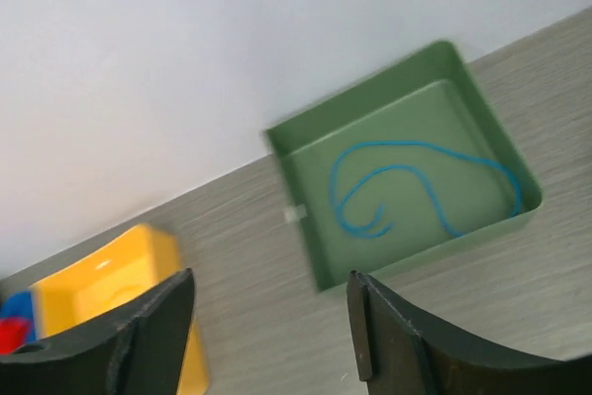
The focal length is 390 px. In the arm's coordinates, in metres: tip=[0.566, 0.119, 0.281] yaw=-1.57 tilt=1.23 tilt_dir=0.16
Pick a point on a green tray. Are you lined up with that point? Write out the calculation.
Green tray: pixel (428, 99)
Spot straight below the gripper: (387, 333)
Error right in the picture ~ 0.064 m
Error up in the picture ~ 0.236 m
Picture right, in the arm's axes = (cos(yaw), sin(yaw)) = (cos(-1.57), sin(-1.57)) = (0.001, -1.000)
Picture up, in the arm's axes = (-sin(yaw), cos(yaw)) = (1.000, 0.001)
Move = error right * picture right + error up * picture up = 0.064 * (0.001, -1.000) + 0.236 * (1.000, 0.001) = (0.236, -0.064) m
New position = tip + move = (0.566, 0.119) + (0.236, -0.064) = (0.802, 0.055) m
Length of the move = sqrt(0.236**2 + (-0.064)**2) = 0.245 m
Lined up (within 0.02 m)? 0.245 >= 0.02, so no
